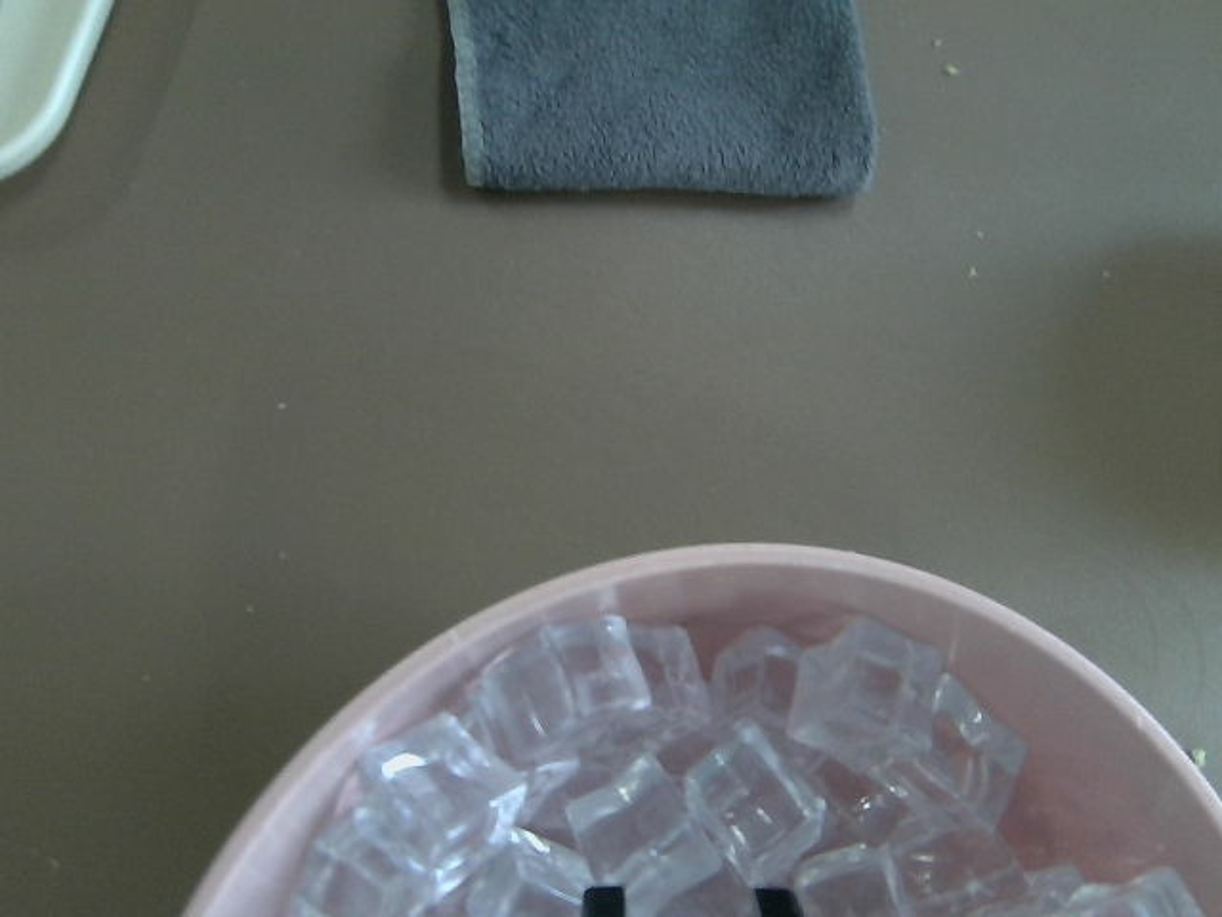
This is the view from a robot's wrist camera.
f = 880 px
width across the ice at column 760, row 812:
2 centimeters
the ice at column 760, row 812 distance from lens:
19 centimeters
